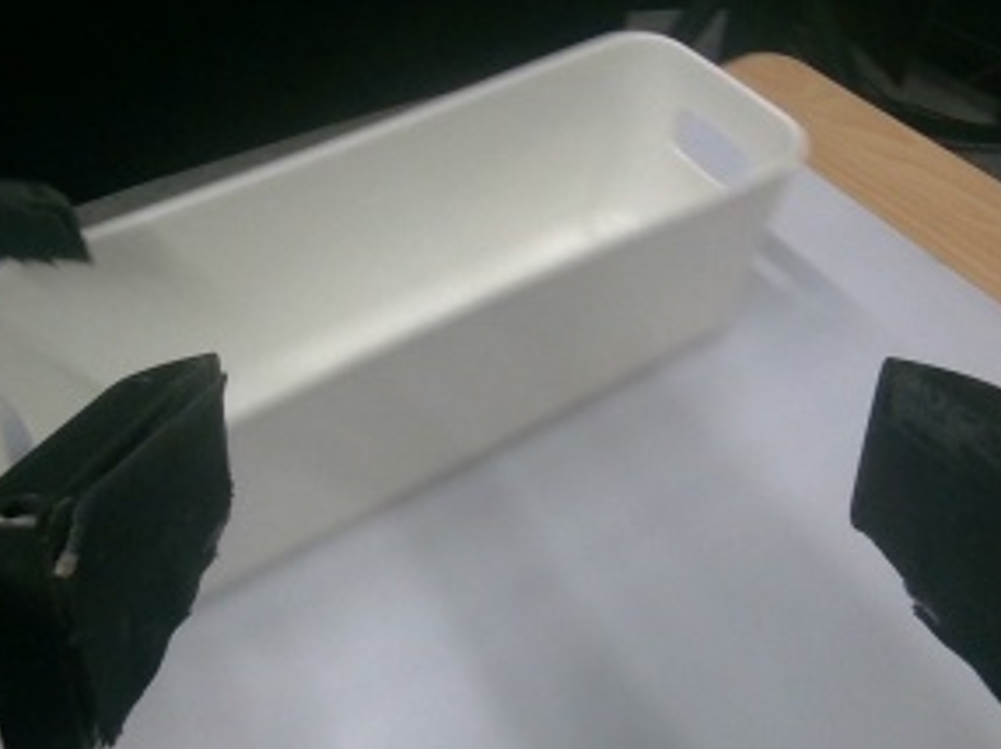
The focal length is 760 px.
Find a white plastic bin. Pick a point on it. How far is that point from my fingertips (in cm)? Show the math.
Where the fingertips would meet: pixel (524, 400), depth: about 11.2 cm
White plastic bin: pixel (432, 278), depth: about 34.2 cm
Forward = object depth - fingertip depth = 34.2 - 11.2 = 23.0 cm
Right of the fingertips: about -2.3 cm
Down from the fingertips: about -4.1 cm
Total distance = sqrt(forward^2 + right^2 + down^2) = sqrt(23.0^2 + (-2.3)^2 + (-4.1)^2) = 23.5 cm
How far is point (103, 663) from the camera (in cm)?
6.6
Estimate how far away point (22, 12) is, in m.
1.040
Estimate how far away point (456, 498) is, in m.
0.288
